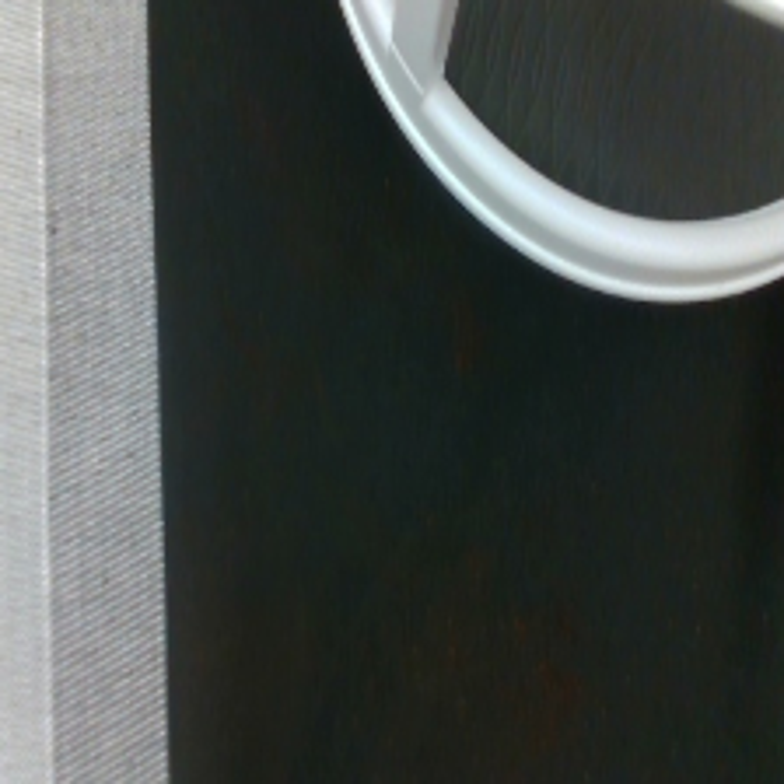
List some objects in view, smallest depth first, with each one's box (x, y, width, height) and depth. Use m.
gray woven fabric: [0, 0, 168, 784]; 0.327 m
white plastic ring: [343, 0, 441, 301]; 0.329 m

